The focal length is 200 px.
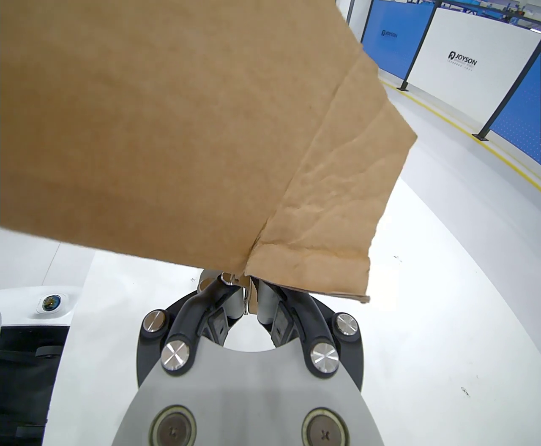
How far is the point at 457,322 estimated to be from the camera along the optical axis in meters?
0.239

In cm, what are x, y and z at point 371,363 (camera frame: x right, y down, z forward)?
(13.3, 16.4, 21.7)

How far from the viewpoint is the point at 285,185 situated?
67 mm

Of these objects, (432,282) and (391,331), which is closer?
(391,331)

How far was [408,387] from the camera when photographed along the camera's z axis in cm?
20.1

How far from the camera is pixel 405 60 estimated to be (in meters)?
2.468

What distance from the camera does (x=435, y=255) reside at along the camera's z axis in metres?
0.303

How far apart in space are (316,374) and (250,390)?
0.018m

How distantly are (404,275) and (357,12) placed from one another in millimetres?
4511

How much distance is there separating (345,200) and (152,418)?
84 millimetres

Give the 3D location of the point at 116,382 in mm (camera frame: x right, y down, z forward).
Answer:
(-146, 173, 208)

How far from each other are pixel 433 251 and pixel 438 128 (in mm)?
2568

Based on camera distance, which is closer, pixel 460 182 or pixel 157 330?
pixel 157 330

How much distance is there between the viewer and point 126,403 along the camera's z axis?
0.196m

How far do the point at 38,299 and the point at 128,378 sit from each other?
58.0cm

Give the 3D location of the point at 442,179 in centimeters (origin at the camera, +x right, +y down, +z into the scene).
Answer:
(146.0, -30.9, 144.1)

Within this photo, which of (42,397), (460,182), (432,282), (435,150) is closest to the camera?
(432,282)

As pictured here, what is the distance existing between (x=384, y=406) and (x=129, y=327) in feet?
0.977

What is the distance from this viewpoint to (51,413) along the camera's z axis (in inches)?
7.26

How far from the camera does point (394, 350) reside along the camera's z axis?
225mm

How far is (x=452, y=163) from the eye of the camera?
157.4 centimetres

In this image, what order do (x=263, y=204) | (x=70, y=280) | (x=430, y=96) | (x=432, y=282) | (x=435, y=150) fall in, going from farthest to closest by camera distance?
1. (x=430, y=96)
2. (x=435, y=150)
3. (x=70, y=280)
4. (x=432, y=282)
5. (x=263, y=204)

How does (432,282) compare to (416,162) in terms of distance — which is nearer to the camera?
(432,282)
